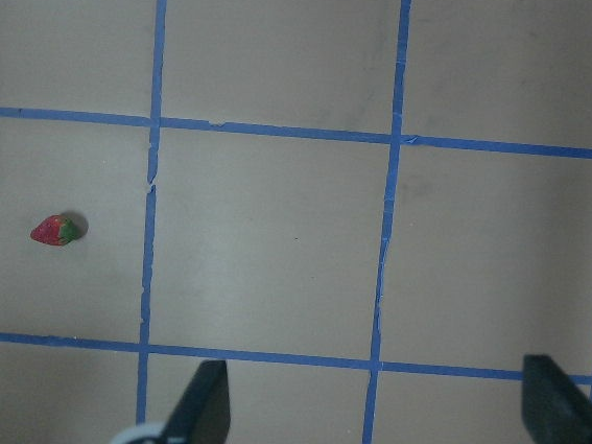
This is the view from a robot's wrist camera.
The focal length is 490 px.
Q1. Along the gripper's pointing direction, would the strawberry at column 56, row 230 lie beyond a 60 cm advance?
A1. No.

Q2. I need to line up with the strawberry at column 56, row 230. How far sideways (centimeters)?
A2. 28.6 cm to the left.

